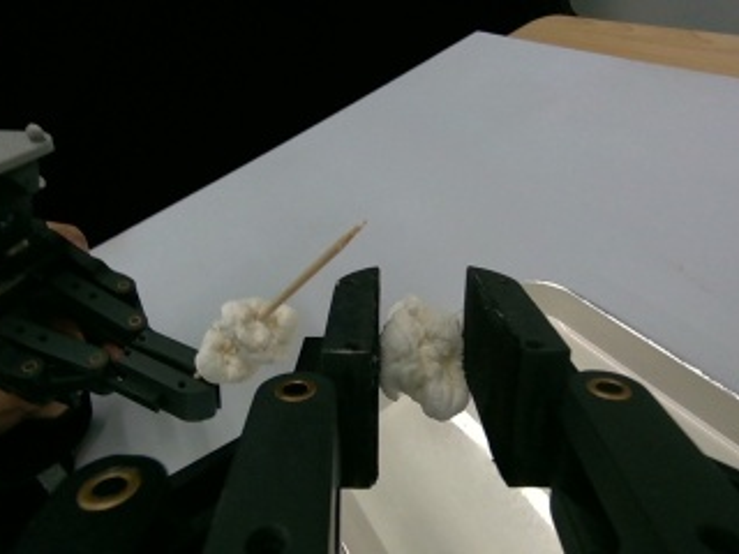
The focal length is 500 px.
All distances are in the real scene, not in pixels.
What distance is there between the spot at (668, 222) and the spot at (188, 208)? ~15.8 inches
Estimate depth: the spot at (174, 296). ~15.0 inches
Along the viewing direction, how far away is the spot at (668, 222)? ~10.8 inches
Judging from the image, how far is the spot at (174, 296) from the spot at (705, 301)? ~13.4 inches
